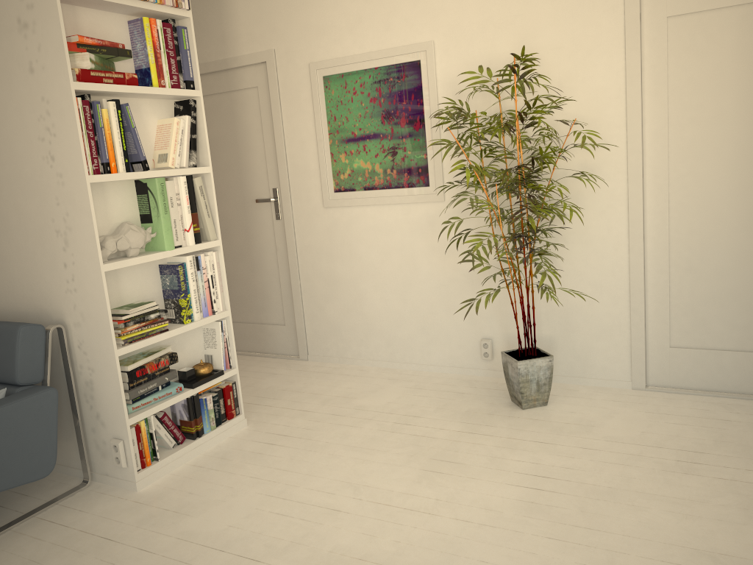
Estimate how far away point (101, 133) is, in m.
2.665
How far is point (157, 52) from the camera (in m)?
2.925
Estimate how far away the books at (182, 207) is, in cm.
312.2
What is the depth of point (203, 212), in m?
3.144
